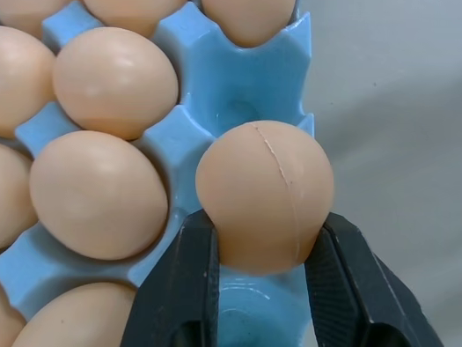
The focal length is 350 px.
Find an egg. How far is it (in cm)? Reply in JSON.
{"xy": [265, 188], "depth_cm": 7.5}
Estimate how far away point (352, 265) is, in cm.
6.7
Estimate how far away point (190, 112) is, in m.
0.12
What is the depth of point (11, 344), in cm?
9.6
